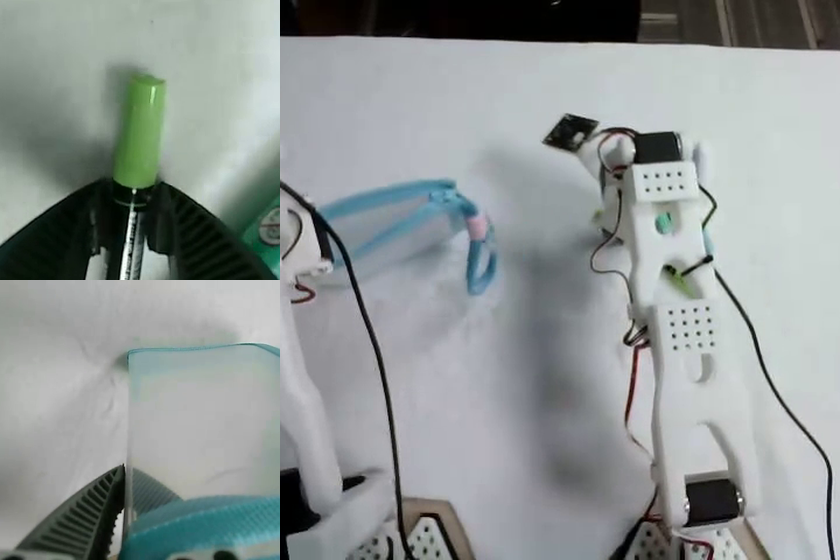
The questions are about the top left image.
Edge to edge, the light green cap at (x=140, y=129) spans 0.011m.
The depth of the light green cap at (x=140, y=129) is 0.117m.
Measured end to end, the light green cap at (x=140, y=129) is approximately 0.030m.
